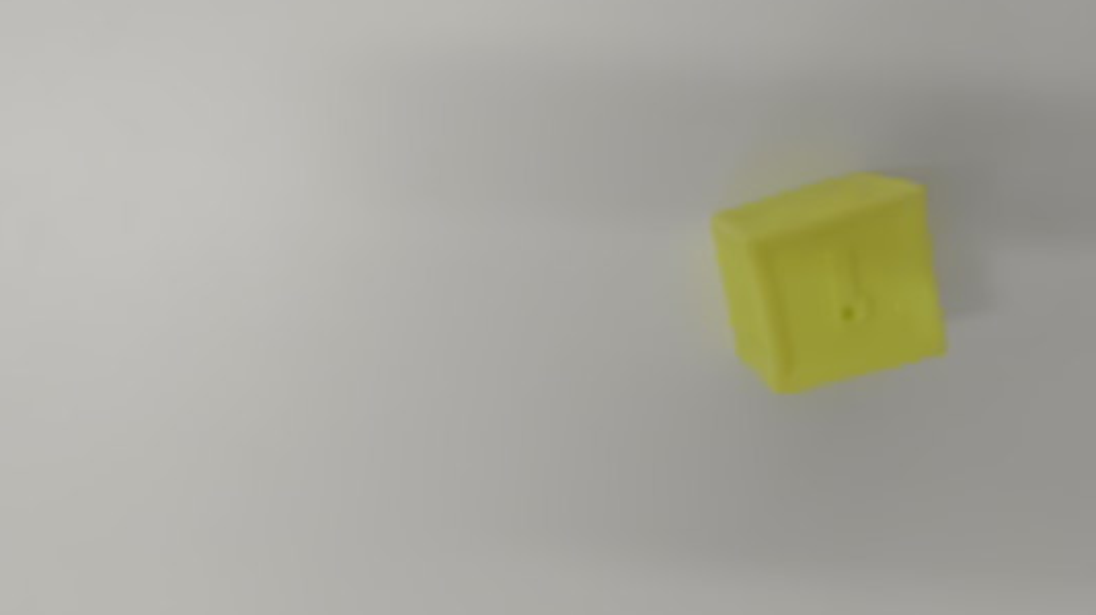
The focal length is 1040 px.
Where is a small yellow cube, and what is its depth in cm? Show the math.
Location: (830, 281)
Endpoints: (813, 185), (853, 375)
Size in pixels = √((853 − 813)² + (375 − 185)²) = 194 px
Actual size ≈ 6.7 cm
Distance from the camera = focal length × actual size / size in pixels = 1040 × 6.7 / 194 = 35.9 cm
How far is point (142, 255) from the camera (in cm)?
37.6
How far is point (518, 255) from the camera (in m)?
0.374
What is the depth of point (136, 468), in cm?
40.0
